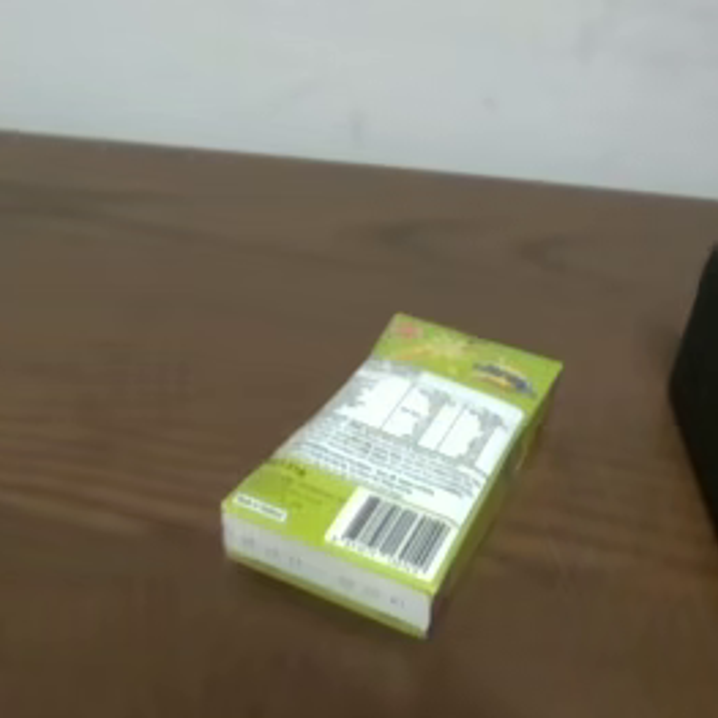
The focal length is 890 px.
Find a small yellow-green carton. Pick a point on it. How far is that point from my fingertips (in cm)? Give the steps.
Where the fingertips would meet: at (364, 709), depth: about 9.5 cm
Small yellow-green carton: at (359, 514), depth: about 29.3 cm
Forward = object depth - fingertip depth = 29.3 - 9.5 = 19.8 cm
Right of the fingertips: about -0.4 cm
Down from the fingertips: about 0.6 cm
Total distance = sqrt(forward^2 + right^2 + down^2) = sqrt(19.8^2 + (-0.4)^2 + 0.6^2) = 19.8 cm
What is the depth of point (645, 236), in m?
0.55
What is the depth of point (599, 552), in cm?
33.0
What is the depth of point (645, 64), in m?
0.55
